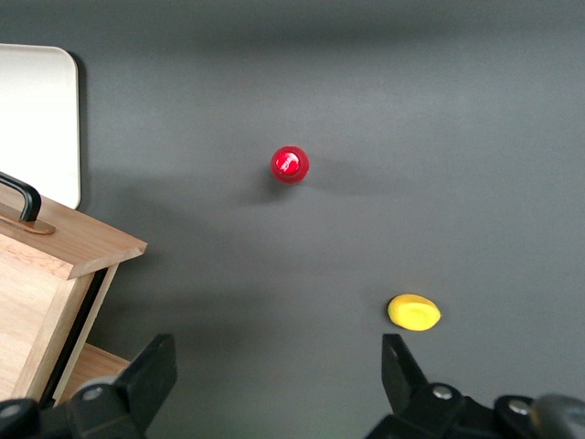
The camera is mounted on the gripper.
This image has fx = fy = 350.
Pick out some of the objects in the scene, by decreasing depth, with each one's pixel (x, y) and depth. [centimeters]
1. yellow oval object: [411, 312], 57.9 cm
2. white tray: [39, 118], 57.2 cm
3. red ball: [290, 165], 40.2 cm
4. wooden box: [54, 286], 38.7 cm

